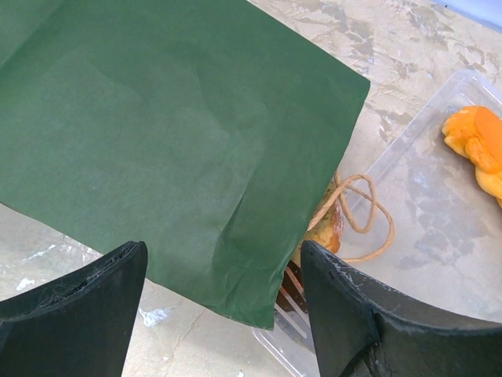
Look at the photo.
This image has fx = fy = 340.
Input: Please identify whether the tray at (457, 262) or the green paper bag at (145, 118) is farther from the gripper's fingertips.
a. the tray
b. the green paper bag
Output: a.
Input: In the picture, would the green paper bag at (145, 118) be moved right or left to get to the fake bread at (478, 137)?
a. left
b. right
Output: b.
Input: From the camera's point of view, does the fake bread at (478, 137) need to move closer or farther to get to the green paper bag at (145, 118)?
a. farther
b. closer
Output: b.
